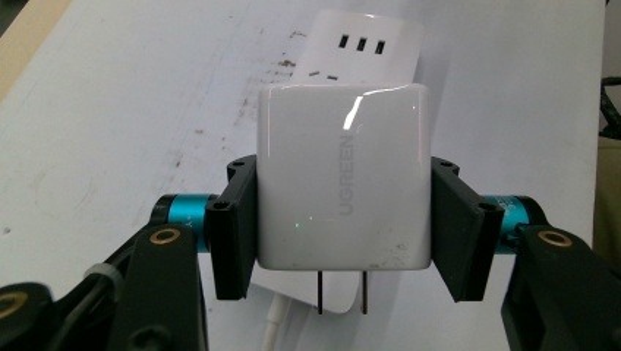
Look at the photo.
**Question:** The glossy white square charger at 343,176: more than 4.5 cm from the lens or not? Write 1 for yes and 0 for no.
**Answer:** 1

**Question:** Check whether the distance from the camera to the spot at pixel 43,126 exceeds 20 cm. Write 1 for yes and 0 for no.
**Answer:** 1

**Question:** Depth reading at the spot at pixel 456,38 in centimetres? No need to be exact. Leave out the unit.
**Answer:** 26

**Question:** Guess how far the spot at pixel 180,78 is from the lens. Use centimetres. No need to be exact. Leave out the unit.
**Answer:** 29

**Question:** does the camera sit more than 50 cm from the spot at pixel 84,258
Write 1 for yes and 0 for no.
**Answer:** 0

